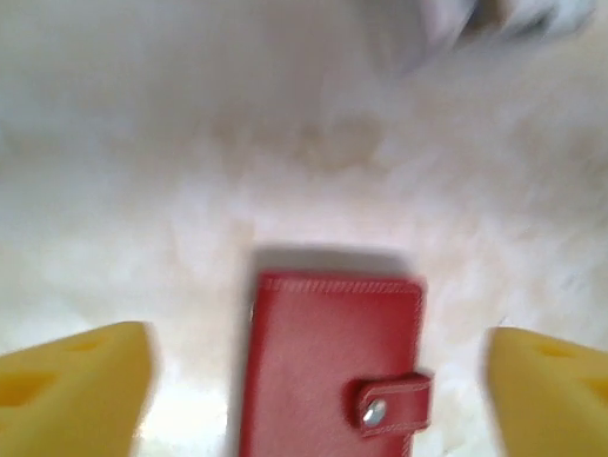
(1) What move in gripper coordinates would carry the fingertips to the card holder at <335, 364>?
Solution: right 0.3 inches, down 2.9 inches and forward 2.4 inches
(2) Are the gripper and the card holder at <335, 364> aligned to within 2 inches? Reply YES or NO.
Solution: NO
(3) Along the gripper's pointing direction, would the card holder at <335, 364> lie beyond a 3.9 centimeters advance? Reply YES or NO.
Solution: YES
